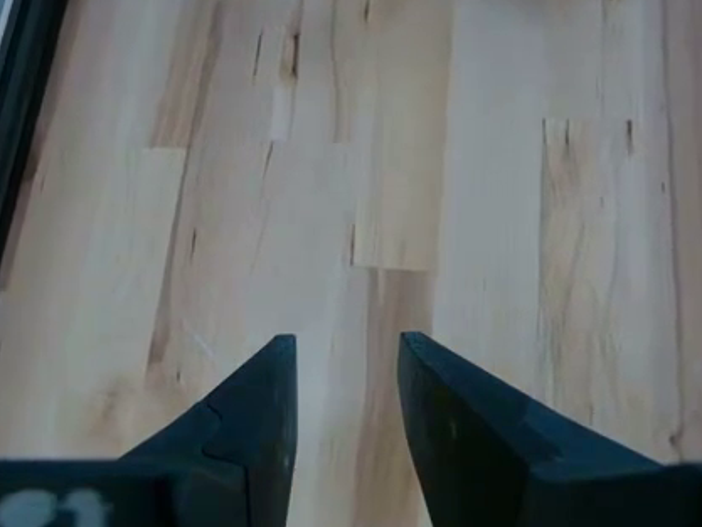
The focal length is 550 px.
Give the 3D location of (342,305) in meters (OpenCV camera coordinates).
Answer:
(-0.004, 0.019, 0.252)

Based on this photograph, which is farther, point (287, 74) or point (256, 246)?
point (287, 74)

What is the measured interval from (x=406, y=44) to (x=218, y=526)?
0.913ft

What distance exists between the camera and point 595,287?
9.58 inches

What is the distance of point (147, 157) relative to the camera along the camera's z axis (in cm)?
28.2

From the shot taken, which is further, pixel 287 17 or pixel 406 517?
pixel 287 17

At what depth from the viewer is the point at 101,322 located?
26.1 centimetres

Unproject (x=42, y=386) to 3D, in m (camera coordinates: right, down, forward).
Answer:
(-0.153, 0.061, 0.256)

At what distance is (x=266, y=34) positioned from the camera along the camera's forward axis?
0.963 ft

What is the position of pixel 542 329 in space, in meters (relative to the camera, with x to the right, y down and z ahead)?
(0.082, 0.028, 0.241)

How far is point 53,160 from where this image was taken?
28.7cm

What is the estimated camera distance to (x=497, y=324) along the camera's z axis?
0.24 metres

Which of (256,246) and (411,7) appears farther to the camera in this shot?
(411,7)

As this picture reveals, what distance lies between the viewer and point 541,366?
0.779ft

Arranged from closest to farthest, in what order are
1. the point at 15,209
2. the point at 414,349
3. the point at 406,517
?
the point at 414,349 < the point at 406,517 < the point at 15,209

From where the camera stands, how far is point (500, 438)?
0.219 feet

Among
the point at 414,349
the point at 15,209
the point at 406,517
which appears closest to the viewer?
the point at 414,349

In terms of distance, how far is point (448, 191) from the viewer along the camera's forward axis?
0.26m

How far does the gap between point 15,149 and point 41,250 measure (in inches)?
2.35

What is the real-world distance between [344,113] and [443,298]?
106 millimetres

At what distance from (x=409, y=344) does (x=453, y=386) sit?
20 millimetres

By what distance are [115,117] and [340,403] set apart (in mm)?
196

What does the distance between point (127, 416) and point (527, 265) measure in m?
0.20
